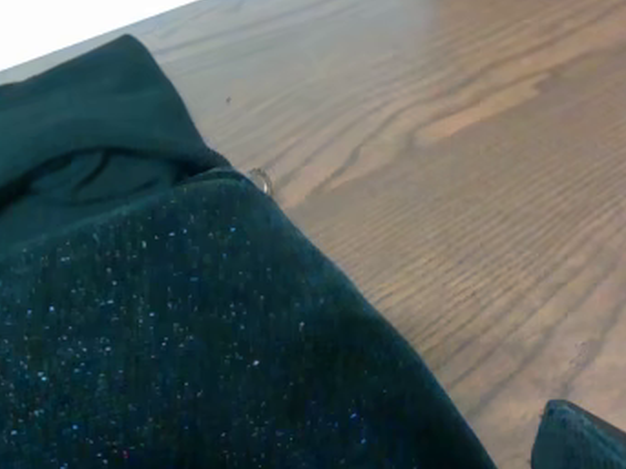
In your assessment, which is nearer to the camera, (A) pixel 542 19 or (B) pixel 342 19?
(A) pixel 542 19

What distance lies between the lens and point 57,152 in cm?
32.9

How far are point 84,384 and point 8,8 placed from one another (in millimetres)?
446

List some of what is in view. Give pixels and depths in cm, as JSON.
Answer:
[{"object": "black speckled knit", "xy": [119, 380], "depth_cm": 21.9}, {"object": "plain black garment", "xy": [10, 159], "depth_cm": 32.3}]

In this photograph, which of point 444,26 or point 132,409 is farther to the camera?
point 444,26

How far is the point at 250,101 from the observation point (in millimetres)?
449

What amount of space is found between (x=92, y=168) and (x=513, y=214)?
0.239m

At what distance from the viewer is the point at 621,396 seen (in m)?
0.255

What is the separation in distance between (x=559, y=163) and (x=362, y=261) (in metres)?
0.138

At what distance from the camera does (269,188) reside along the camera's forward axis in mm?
370

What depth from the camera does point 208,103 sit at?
45.3 cm

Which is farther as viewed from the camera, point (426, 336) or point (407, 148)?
point (407, 148)

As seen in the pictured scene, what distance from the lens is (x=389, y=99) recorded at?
17.02 inches

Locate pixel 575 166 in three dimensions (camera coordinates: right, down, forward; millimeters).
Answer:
(150, -39, 361)

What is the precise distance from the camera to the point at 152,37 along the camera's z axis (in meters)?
0.550

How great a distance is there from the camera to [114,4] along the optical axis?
0.566 metres

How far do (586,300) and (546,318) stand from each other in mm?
23

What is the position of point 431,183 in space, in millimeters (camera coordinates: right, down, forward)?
(69, -30, 362)
